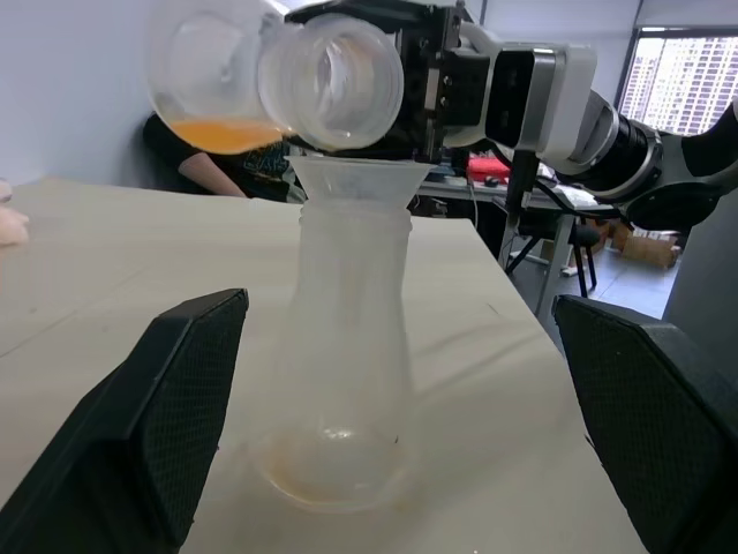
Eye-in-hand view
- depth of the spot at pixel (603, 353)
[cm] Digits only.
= 8.2
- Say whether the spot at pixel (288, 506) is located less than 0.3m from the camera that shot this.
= yes
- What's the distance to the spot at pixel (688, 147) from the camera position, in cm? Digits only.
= 31.8
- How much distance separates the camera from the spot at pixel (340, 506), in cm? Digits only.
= 21.1
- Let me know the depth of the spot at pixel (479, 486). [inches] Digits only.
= 9.1
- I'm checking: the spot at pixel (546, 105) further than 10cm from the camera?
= yes
